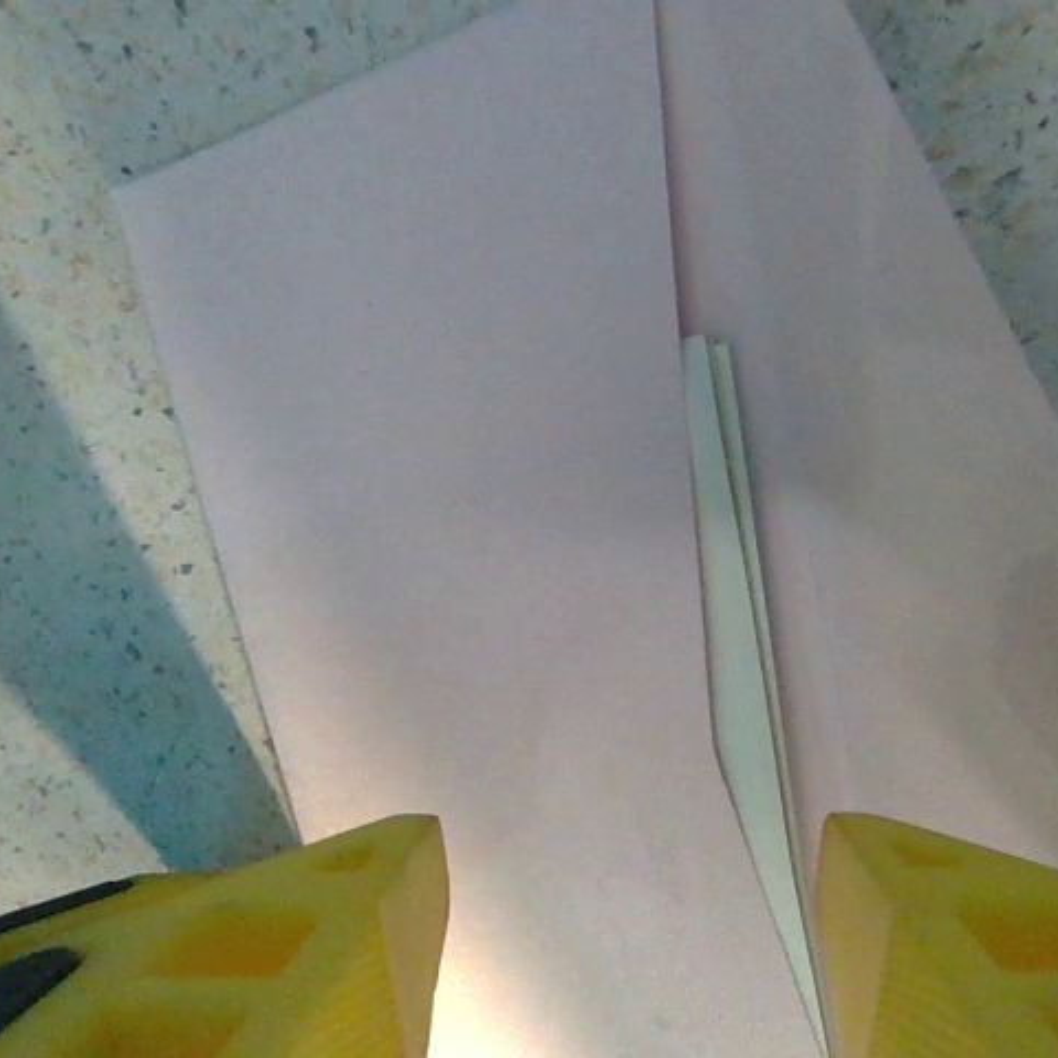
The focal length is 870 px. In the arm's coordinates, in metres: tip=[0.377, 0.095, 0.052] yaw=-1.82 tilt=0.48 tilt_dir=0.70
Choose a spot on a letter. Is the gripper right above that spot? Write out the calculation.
Letter: at (732, 640)
Going straight down, the gripper lands at: (736, 717)
Error right in the image: about -0.001 m
Error up in the image: about 0.012 m
Image right, in the arm's axes = (cos(yaw), sin(yaw)) = (cos(-1.82), sin(-1.82)) = (-0.247, -0.969)
Image up, in the arm's axes = (-sin(yaw), cos(yaw)) = (0.969, -0.247)
Move = error right * image right + error up * image up = -0.001 * (-0.247, -0.969) + 0.012 * (0.969, -0.247) = (0.012, -0.002) m
New position = tip + move = (0.377, 0.095) + (0.012, -0.002) = (0.389, 0.093) m
Distance to move = sqrt(0.012^2 + (-0.002)^2) = 0.012 m
Lined up (within 0.02 m)? 0.012 < 0.02, so yes
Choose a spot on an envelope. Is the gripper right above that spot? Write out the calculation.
Envelope: at (417, 441)
Going straight down, the gripper lands at: (736, 717)
Error right in the image: about -0.055 m
Error up in the image: about 0.041 m
Image right, in the arm's axes = (cos(yaw), sin(yaw)) = (cos(-1.82), sin(-1.82)) = (-0.247, -0.969)
Image up, in the arm's axes = (-sin(yaw), cos(yaw)) = (0.969, -0.247)
Move = error right * image right + error up * image up = -0.055 * (-0.247, -0.969) + 0.041 * (0.969, -0.247) = (0.053, 0.043) m
New position = tip + move = (0.377, 0.095) + (0.053, 0.043) = (0.430, 0.138) m
Distance to move = sqrt(0.053^2 + 0.043^2) = 0.068 m
Lined up (within 0.02 m)? 0.068 >= 0.02, so no
